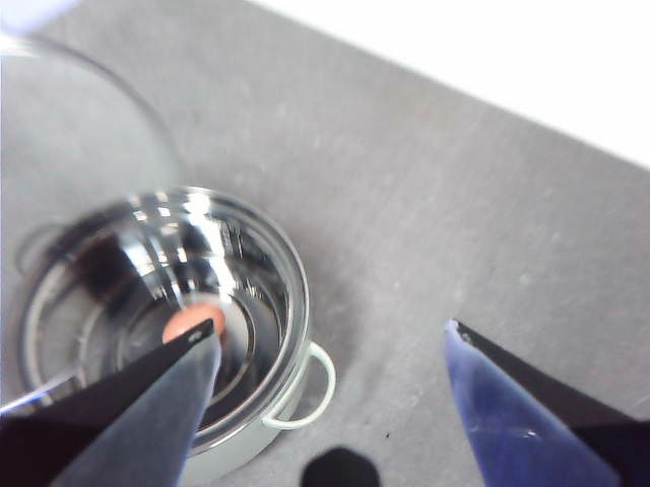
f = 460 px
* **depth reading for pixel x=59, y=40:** 735 mm.
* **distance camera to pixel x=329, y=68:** 737 mm.
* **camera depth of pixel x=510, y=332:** 523 mm.
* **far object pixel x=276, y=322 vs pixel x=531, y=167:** Pixel x=531, y=167.
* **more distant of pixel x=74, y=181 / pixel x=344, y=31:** Pixel x=344, y=31.
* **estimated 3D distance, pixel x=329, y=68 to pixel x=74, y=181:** 410 mm.
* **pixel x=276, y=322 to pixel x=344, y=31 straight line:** 540 mm.
